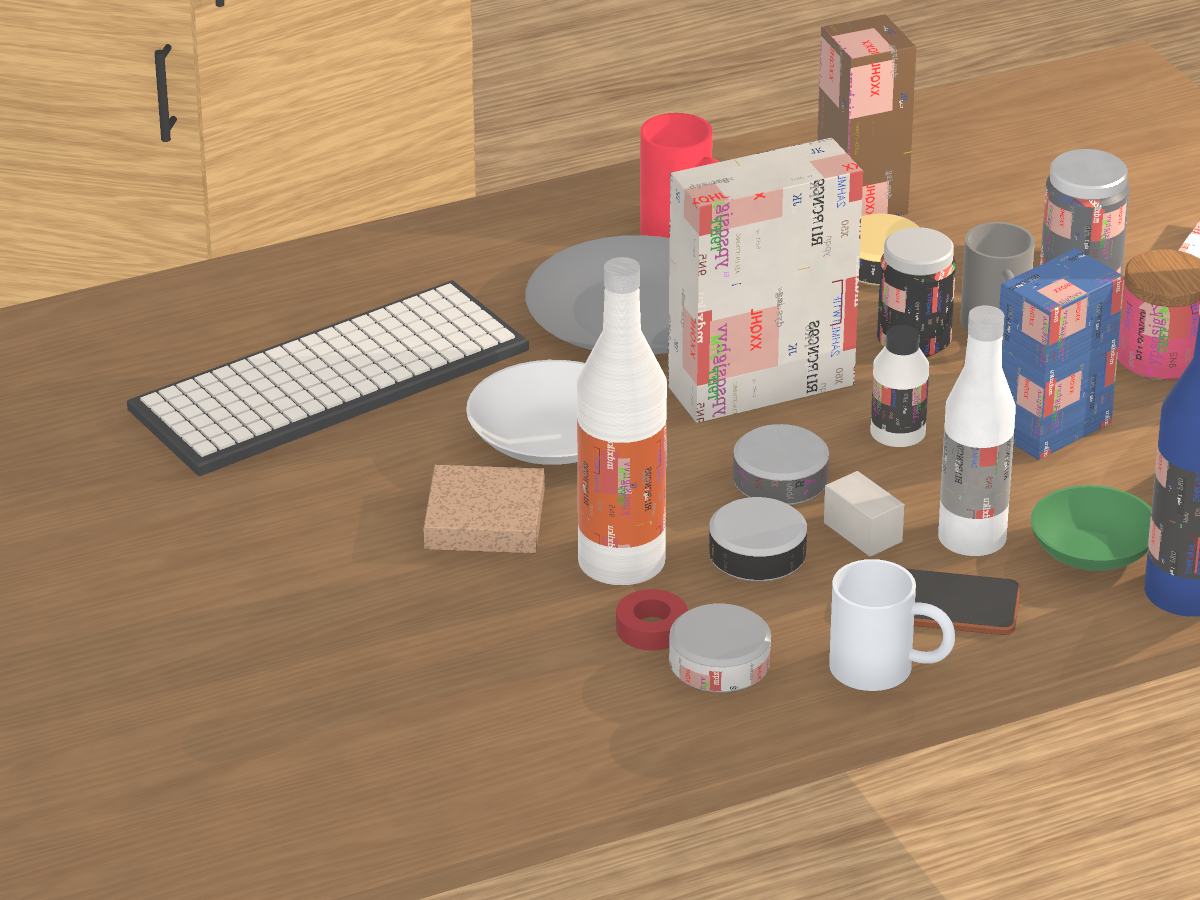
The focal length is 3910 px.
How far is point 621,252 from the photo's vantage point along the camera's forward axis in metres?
3.799

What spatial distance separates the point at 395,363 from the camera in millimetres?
3636

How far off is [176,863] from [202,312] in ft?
2.626

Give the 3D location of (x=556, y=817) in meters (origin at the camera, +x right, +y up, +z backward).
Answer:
(-0.035, -0.294, -3.129)

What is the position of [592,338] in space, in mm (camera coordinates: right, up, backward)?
(-7, 105, -3687)

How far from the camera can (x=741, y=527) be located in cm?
339.2

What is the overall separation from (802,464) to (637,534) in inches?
7.73

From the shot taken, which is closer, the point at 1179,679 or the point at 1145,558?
the point at 1145,558

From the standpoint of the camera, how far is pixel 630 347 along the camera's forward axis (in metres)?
3.267

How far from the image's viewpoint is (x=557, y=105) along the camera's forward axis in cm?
560.6

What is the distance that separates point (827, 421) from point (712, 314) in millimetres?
157

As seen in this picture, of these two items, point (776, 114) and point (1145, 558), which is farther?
point (776, 114)

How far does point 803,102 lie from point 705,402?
82.54 inches

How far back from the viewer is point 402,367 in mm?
3631

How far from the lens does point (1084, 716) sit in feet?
14.638

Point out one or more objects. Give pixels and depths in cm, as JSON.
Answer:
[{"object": "box", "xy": [870, 105], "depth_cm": 379.3}]

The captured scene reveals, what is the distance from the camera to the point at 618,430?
3290 mm

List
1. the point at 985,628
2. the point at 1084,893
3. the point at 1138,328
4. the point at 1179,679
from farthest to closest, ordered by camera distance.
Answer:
the point at 1179,679
the point at 1084,893
the point at 1138,328
the point at 985,628
